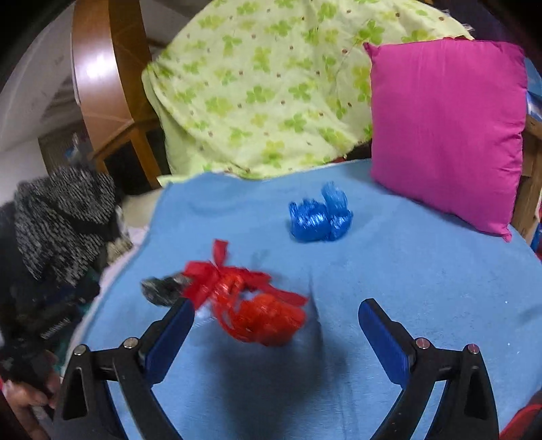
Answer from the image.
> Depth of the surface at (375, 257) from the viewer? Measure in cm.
28.4
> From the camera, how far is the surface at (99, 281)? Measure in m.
0.476
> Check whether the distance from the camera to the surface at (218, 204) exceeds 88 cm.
no
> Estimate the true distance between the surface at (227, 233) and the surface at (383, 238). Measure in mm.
324
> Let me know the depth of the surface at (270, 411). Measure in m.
0.158
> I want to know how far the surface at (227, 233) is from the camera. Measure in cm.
46.5
